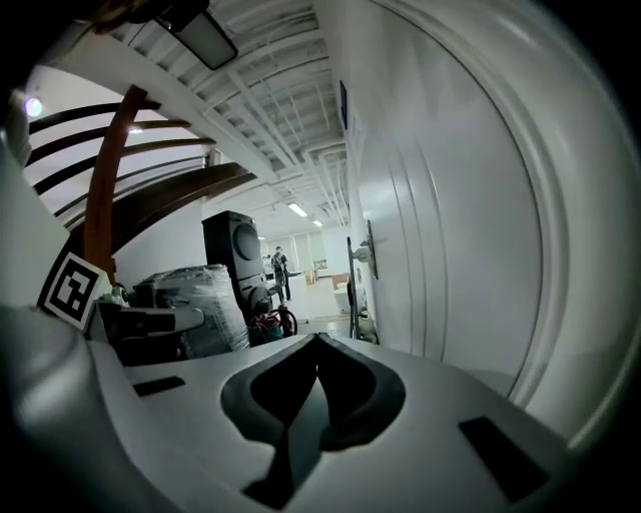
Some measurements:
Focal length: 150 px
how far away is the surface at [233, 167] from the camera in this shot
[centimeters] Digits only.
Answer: 154.9
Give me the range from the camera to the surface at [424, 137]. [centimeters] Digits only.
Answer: 17.5
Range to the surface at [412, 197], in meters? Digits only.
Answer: 0.278
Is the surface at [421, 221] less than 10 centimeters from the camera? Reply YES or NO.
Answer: NO
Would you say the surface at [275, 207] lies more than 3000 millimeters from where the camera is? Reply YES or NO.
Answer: YES
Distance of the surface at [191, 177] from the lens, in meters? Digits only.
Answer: 0.984
